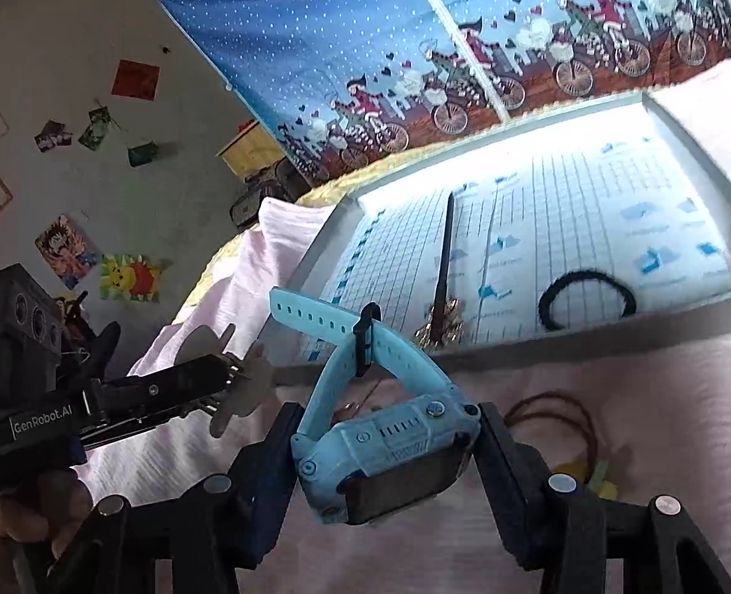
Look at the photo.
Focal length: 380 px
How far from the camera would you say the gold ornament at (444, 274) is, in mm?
251 millimeters
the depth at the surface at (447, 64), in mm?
832 millimeters
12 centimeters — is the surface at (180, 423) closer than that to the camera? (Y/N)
N
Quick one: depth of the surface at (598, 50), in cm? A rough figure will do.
63 centimeters
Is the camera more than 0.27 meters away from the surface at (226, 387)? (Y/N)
N
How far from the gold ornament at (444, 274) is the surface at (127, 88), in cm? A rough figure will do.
267 centimeters
